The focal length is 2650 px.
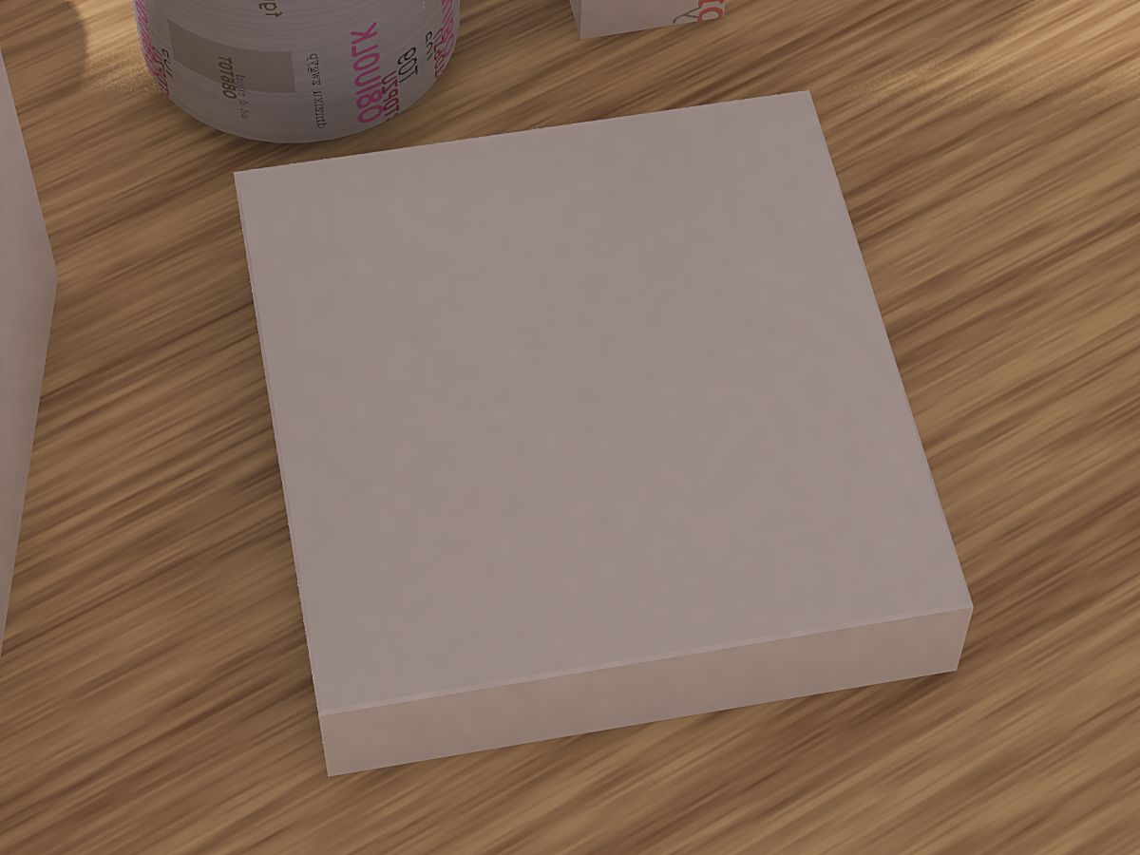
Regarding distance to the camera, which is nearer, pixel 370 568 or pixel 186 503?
pixel 370 568

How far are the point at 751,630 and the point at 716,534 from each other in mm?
23

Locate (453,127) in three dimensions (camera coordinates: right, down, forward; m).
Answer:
(-0.028, -0.071, 0.631)

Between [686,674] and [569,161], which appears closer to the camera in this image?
[686,674]

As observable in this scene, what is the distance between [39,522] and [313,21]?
12.6cm

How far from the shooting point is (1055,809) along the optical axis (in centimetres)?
53.4

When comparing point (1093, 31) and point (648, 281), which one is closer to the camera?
point (648, 281)

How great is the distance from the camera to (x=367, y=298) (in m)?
0.57

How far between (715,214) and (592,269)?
1.23 inches

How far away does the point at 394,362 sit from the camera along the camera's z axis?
559mm

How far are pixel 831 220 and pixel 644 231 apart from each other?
0.135 feet

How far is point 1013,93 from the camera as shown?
2.095ft

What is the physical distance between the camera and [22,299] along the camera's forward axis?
0.57 m

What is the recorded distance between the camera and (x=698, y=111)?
0.60 meters

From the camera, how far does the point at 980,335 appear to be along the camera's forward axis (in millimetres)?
599

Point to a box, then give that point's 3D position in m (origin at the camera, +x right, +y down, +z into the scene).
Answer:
[589,432], at (0.004, 0.001, 0.550)

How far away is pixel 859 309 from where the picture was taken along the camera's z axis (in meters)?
0.57

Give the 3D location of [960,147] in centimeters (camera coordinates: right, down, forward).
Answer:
(9.3, -6.6, 62.9)
